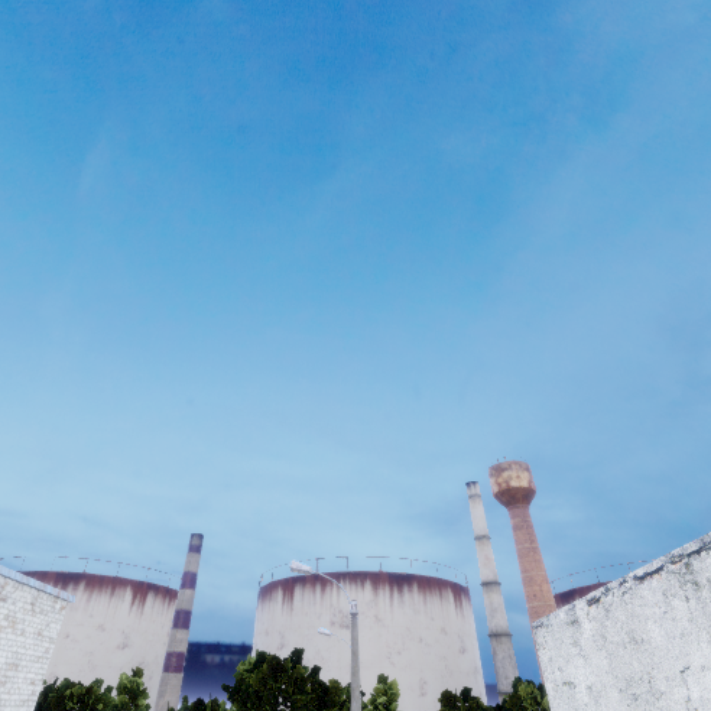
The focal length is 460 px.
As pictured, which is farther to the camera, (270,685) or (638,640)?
(270,685)

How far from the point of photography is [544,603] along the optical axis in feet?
240

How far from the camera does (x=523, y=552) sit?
78393 millimetres

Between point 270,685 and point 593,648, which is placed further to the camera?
point 270,685

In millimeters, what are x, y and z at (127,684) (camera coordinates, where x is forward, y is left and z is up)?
(41240, 21308, -30590)

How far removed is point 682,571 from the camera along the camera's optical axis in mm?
8027

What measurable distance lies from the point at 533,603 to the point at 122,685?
59508mm

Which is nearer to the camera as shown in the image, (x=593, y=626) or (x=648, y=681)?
(x=648, y=681)

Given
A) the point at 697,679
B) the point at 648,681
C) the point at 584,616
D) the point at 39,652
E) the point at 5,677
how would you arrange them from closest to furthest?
1. the point at 697,679
2. the point at 648,681
3. the point at 584,616
4. the point at 5,677
5. the point at 39,652

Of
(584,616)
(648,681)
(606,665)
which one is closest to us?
(648,681)

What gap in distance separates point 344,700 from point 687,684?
148 ft

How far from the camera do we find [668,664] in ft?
27.6

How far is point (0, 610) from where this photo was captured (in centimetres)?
2228

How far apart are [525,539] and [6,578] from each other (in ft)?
248

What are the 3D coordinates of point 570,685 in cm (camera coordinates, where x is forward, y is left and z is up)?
(1207, -537, -842)

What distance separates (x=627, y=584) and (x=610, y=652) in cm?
189

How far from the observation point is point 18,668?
922 inches

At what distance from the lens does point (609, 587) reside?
10.2 m

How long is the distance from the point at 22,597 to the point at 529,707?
4316 cm

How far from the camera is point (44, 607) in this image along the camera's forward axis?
2560cm

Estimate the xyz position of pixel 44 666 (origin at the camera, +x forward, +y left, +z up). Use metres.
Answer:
(25.48, 18.18, -18.13)

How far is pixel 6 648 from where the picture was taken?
22626 millimetres

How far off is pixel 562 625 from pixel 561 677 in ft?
4.78
